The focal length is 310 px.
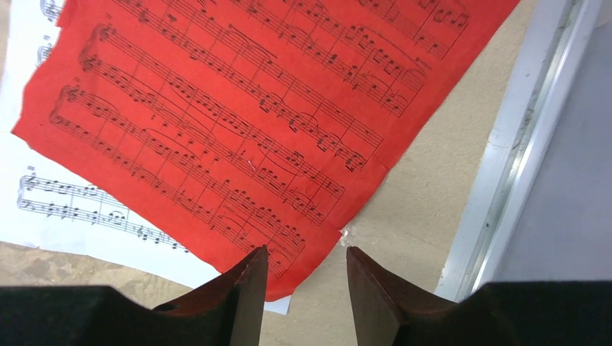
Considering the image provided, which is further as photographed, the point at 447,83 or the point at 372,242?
the point at 372,242

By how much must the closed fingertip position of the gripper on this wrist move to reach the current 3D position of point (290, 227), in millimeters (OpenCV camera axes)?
(-11, -4, 50)

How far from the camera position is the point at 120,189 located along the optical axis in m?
0.204

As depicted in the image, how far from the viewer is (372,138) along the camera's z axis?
0.598 feet

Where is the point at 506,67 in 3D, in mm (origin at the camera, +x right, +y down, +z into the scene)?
(107, -60, 169)

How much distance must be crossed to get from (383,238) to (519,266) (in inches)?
3.62

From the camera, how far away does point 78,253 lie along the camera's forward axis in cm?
22.1

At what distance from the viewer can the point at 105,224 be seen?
212mm

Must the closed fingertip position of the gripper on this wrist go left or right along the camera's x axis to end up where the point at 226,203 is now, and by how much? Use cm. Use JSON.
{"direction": "left", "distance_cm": 5.1}

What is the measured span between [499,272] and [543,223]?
41mm

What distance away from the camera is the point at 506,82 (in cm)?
17.1

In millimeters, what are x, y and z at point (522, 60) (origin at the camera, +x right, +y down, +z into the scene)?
(117, -64, 171)

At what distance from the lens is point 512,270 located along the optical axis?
0.203m

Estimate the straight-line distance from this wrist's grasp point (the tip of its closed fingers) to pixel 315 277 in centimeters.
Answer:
6.8

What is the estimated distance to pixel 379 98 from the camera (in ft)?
0.580

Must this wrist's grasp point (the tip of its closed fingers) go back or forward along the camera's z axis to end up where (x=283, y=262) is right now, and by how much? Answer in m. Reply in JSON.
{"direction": "forward", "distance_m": 0.055}

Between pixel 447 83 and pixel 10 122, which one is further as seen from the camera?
pixel 10 122

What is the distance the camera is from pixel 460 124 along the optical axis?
0.583 feet

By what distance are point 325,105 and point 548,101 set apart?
0.430 feet

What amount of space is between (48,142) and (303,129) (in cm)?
16.8

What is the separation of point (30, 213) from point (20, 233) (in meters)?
0.019

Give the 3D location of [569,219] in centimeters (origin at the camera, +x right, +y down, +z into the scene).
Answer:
(15.9, 2.6, 19.1)

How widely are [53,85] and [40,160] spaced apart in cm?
5.1

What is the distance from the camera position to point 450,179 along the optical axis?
7.28 inches
